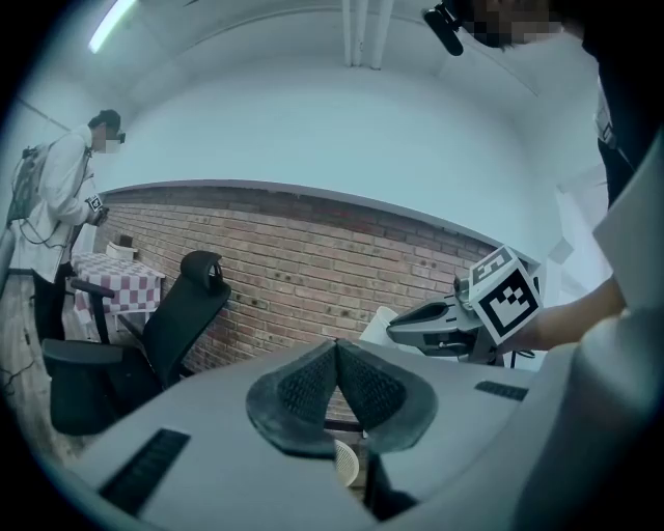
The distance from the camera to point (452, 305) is 18.1 centimeters.
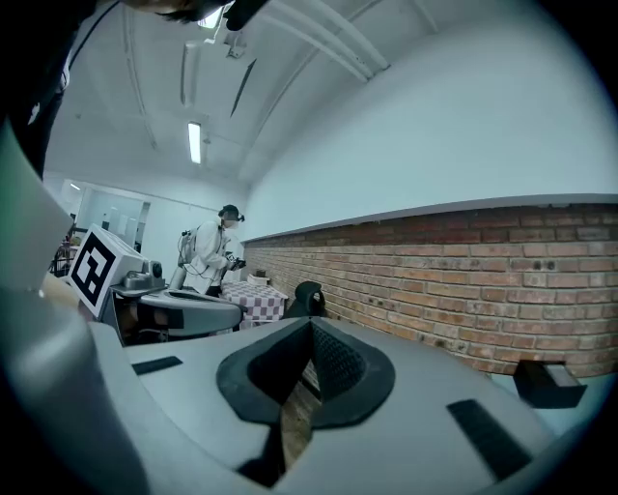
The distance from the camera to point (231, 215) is 142.1 centimeters.
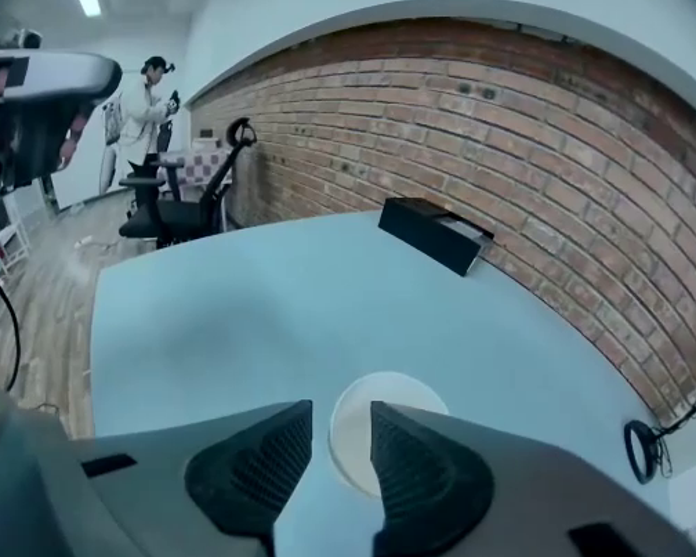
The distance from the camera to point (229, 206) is 198.8 centimeters.
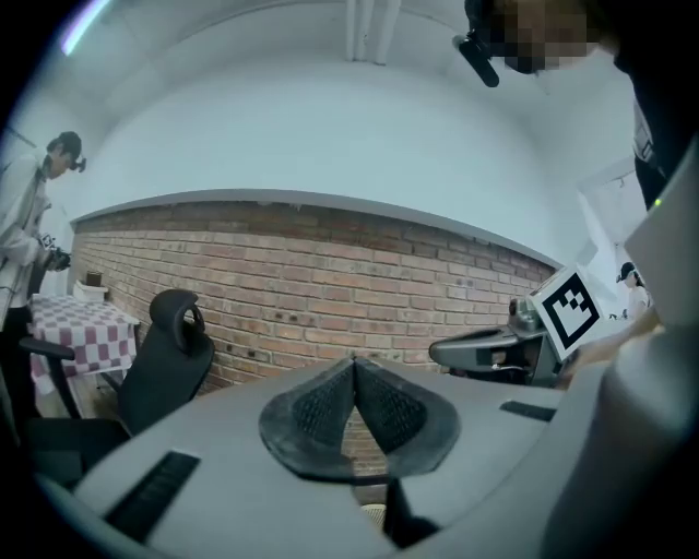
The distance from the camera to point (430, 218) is 61.5 centimeters.
